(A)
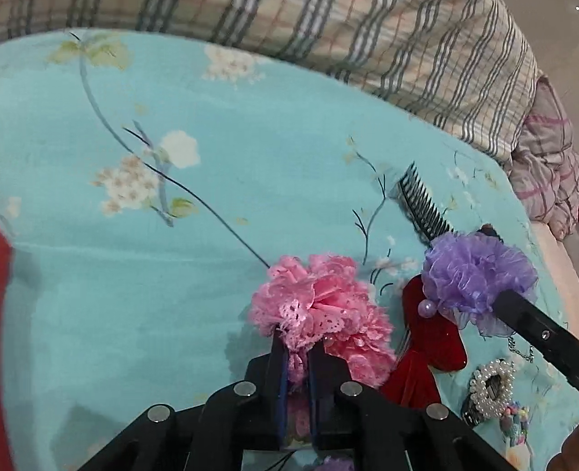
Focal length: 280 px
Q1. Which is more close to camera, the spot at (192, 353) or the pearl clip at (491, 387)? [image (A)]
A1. the spot at (192, 353)

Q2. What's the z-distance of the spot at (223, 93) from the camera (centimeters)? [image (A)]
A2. about 21.3 cm

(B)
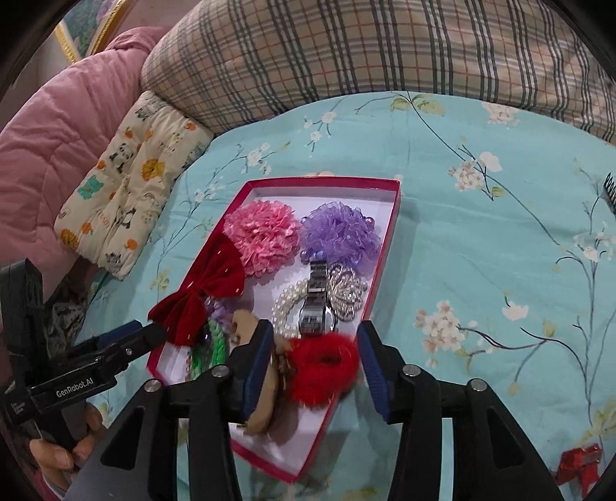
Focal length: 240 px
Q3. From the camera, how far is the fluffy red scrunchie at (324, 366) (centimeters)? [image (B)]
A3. about 15.3 cm

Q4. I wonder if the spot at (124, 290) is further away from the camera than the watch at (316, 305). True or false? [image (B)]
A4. true

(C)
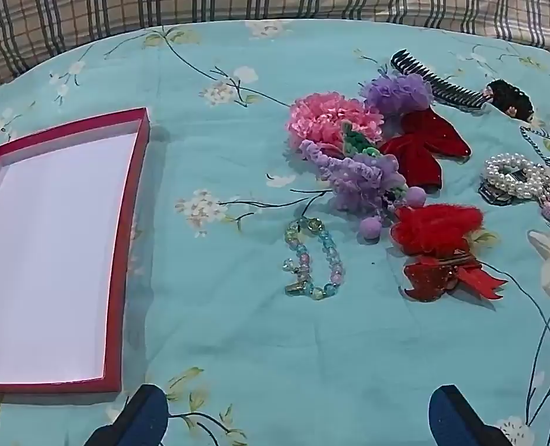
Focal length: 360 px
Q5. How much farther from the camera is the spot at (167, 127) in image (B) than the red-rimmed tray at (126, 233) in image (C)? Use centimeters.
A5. 14.9 cm

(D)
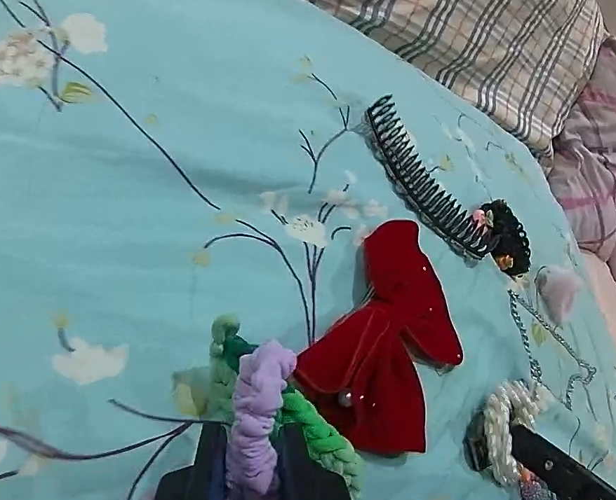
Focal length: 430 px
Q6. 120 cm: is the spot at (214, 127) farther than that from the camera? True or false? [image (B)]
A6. false

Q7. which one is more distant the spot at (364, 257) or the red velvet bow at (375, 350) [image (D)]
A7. the spot at (364, 257)

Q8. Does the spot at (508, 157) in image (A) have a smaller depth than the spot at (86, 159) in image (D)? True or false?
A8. false

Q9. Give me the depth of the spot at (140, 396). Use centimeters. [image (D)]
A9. about 13.9 cm

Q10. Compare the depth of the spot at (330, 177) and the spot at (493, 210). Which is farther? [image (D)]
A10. the spot at (493, 210)

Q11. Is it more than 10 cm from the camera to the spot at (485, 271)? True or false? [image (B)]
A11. true

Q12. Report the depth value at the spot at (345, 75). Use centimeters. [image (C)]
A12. about 41.9 cm

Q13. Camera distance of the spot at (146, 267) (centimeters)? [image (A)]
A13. about 14.9 cm

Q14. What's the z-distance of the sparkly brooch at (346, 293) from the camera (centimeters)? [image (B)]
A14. about 20.2 cm

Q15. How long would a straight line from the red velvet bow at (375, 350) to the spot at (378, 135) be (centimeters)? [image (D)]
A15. about 15.9 cm

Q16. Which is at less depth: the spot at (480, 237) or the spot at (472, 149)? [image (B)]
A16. the spot at (480, 237)

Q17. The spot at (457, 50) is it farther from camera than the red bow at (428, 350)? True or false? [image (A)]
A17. true

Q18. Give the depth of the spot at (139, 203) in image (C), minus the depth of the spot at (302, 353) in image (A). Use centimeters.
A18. 21.4 cm

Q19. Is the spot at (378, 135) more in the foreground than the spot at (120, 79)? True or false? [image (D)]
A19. false

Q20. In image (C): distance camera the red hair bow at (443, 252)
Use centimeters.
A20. about 22.9 cm

